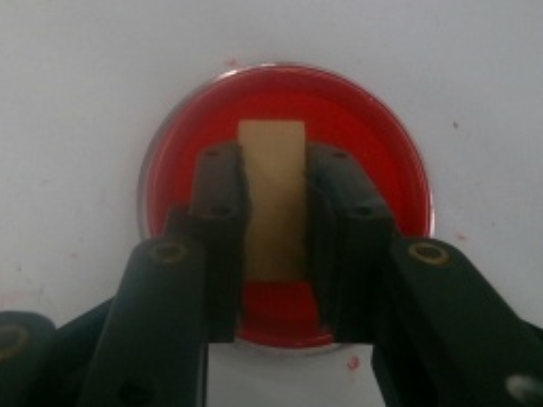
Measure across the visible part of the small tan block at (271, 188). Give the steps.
Actual span ≈ 3.5 cm
Opposite edges: (271, 120), (271, 282)
Span in pixels = 282 - 120 = 162 px
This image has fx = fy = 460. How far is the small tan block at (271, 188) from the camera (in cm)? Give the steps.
Depth = focal length × actual span / span in pixels = 460 × 3.5 / 162 = 9.9 cm
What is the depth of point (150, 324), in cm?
6.0
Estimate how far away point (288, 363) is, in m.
0.126
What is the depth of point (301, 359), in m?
0.127
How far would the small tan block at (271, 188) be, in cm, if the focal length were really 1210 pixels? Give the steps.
Depth = focal length × actual span / span in pixels = 1210 × 3.5 / 162 = 26.1 cm
